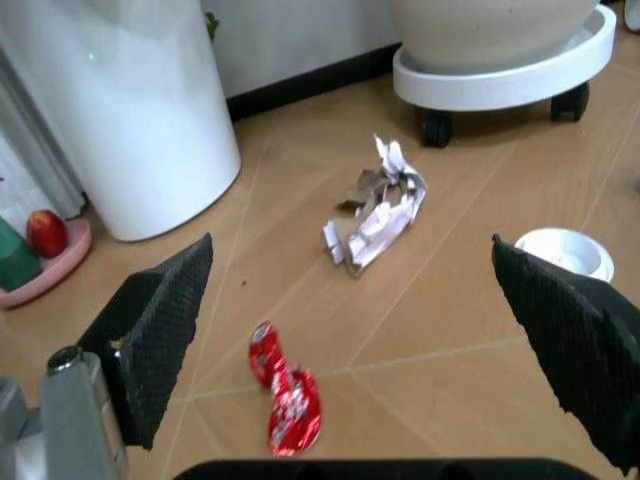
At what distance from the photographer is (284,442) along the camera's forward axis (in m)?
0.315

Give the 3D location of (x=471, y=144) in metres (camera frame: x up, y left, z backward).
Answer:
(0.146, -0.306, -0.629)

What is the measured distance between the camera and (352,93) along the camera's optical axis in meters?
0.997

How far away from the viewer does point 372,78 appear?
41.16 inches

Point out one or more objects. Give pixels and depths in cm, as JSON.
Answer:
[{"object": "red wrapper", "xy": [285, 390], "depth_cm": 33.7}]

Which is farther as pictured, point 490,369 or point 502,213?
point 502,213

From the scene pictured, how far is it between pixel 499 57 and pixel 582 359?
58.6 centimetres

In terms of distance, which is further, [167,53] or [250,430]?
[167,53]

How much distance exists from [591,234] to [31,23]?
879mm

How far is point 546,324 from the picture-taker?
91 millimetres

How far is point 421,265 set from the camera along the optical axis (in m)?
0.457

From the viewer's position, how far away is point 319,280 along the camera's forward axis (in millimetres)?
490

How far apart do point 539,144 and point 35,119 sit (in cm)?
114.8

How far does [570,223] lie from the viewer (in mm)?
435

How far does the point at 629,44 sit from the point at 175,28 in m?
1.004

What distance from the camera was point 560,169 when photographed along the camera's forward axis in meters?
0.514

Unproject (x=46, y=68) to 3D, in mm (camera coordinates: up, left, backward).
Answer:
(232, 473, -563)

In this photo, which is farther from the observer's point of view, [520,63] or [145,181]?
[145,181]
